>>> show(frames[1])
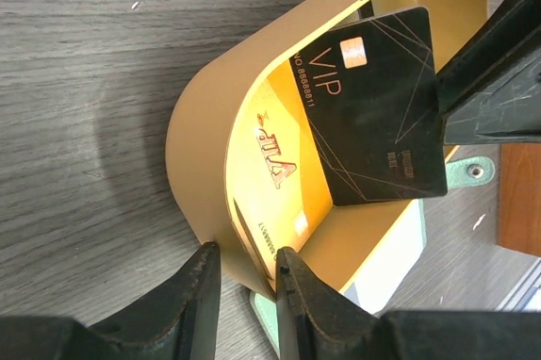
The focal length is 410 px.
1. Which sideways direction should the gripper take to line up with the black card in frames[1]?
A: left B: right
B
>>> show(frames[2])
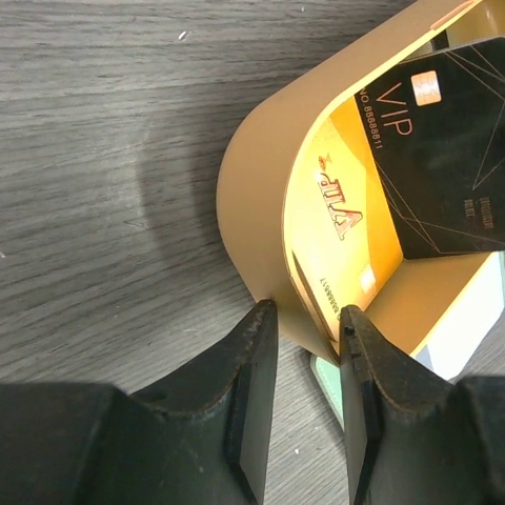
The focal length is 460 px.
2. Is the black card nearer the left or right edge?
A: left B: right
B
